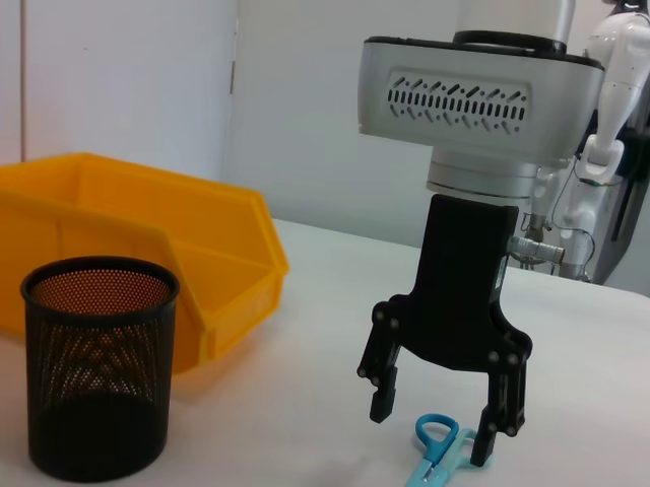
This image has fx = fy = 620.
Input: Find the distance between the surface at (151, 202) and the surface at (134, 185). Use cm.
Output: 2.2 centimetres.
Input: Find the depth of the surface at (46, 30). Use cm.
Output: 50.0 centimetres.
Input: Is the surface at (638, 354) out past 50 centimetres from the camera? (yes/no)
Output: Yes.
